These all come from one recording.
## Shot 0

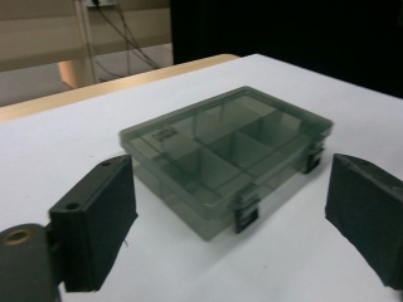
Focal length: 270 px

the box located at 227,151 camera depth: 295 mm
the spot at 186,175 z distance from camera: 228 mm
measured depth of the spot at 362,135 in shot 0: 374 mm
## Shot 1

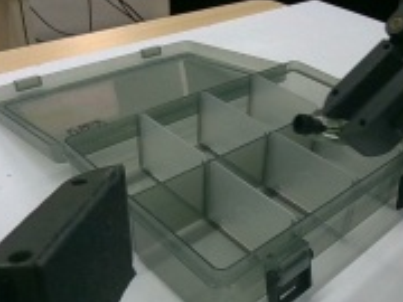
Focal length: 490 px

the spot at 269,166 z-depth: 294 mm
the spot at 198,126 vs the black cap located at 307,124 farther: The spot at 198,126
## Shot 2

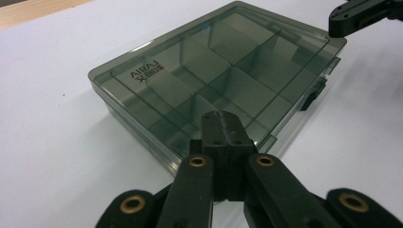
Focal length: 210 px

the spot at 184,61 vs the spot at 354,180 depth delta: 48 mm
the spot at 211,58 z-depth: 198 mm
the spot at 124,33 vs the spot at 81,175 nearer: The spot at 81,175
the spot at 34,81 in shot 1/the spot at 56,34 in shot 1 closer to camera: The spot at 34,81 in shot 1
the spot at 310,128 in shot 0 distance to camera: 295 mm
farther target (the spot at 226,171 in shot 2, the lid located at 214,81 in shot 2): The lid located at 214,81 in shot 2
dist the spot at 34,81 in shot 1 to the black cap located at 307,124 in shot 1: 281 mm
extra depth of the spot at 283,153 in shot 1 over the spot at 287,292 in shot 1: 62 mm
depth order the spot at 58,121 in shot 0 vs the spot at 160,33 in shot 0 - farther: The spot at 160,33 in shot 0
